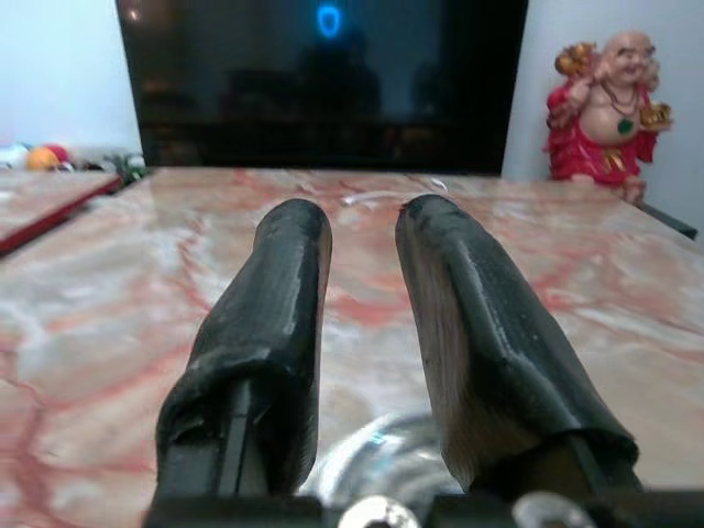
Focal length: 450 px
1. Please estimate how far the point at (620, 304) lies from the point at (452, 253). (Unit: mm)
The distance is about 427 millimetres.
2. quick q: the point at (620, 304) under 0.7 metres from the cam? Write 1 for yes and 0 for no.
1
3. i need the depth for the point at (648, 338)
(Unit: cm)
37.2 centimetres, roughly.
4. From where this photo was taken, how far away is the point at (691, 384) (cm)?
It's 32.1 centimetres away.
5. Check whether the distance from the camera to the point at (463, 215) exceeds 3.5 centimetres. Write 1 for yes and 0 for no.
1
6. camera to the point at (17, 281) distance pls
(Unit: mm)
Close to 443 millimetres.
